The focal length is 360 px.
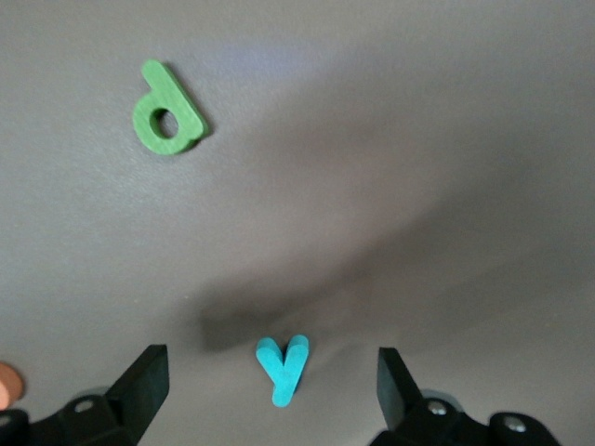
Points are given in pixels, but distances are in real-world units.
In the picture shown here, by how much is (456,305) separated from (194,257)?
0.12m

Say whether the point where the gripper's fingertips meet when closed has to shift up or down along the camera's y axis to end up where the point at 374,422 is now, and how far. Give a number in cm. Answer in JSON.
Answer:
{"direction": "down", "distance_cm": 3.8}

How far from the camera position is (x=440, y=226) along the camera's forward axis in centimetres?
15.2

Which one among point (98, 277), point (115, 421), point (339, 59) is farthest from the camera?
point (98, 277)

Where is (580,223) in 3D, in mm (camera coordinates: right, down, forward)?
(118, 0, 150)

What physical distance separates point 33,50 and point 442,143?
16.6 centimetres

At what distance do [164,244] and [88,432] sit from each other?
0.08m

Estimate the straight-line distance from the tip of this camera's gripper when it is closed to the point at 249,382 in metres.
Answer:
0.02

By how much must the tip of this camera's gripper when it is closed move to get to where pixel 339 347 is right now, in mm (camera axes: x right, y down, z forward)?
(29, -3, 3)

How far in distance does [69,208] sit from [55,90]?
49 millimetres

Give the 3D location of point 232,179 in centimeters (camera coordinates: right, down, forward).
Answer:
(-2.8, -1.9, 15.0)

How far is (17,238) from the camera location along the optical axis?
160mm

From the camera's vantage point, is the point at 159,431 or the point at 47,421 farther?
the point at 159,431

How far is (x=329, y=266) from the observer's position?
0.517 feet

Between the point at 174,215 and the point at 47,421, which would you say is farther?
the point at 174,215

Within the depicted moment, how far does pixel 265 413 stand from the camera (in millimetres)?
178

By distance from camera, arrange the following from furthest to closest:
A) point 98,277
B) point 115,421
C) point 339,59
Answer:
point 98,277 > point 339,59 > point 115,421

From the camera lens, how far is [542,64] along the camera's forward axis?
13.5 centimetres

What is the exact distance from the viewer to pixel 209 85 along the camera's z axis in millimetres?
142

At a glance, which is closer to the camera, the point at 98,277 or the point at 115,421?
the point at 115,421

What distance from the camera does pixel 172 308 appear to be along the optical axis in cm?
16.5

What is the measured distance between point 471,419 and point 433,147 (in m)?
0.10

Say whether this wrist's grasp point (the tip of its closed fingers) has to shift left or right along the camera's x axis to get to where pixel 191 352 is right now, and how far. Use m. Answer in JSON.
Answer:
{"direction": "left", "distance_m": 0.041}

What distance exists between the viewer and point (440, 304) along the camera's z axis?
0.526ft

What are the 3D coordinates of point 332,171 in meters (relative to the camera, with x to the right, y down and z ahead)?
(0.013, -0.022, 0.148)

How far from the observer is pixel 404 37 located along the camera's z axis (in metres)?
0.14

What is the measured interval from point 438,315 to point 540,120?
3.58 inches
